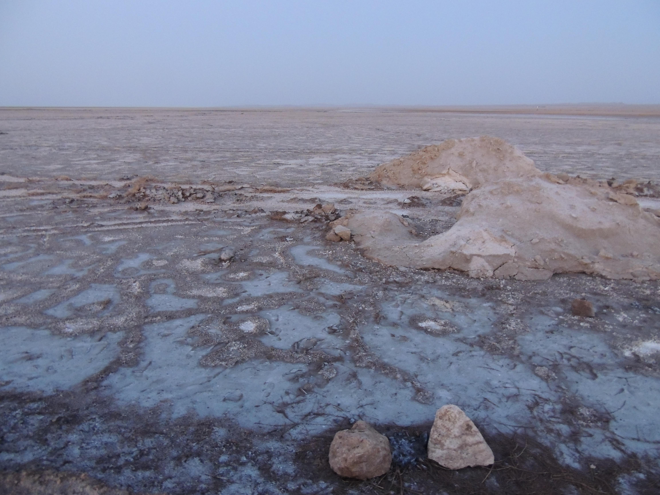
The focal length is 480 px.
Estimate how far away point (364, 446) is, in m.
2.19
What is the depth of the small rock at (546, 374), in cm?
299.6
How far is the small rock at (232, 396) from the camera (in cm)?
277.1
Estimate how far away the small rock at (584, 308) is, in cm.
372.9
